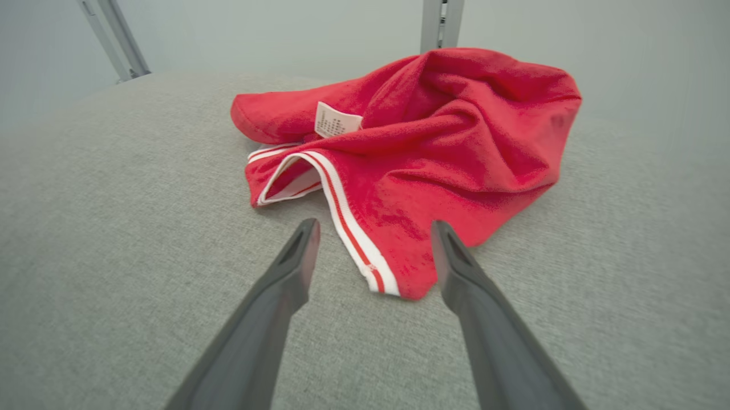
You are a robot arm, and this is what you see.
Operator: What's the 3D distance the spot at [537, 78] to the spot at [443, 85]? Answer in cm. Use a full sentence.
Robot: The direct distance between the spot at [537, 78] and the spot at [443, 85] works out to 6 cm.
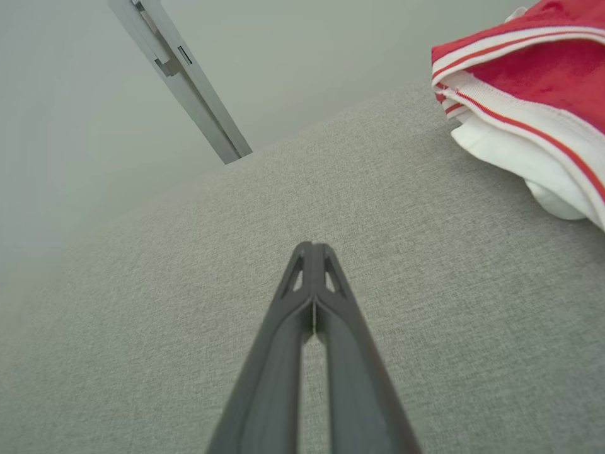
Operator: What's the 3D distance the spot at [341, 394] to the spot at [38, 335]? Answer in cm. Use a full sentence.
Robot: The direct distance between the spot at [341, 394] and the spot at [38, 335] works out to 39 cm.
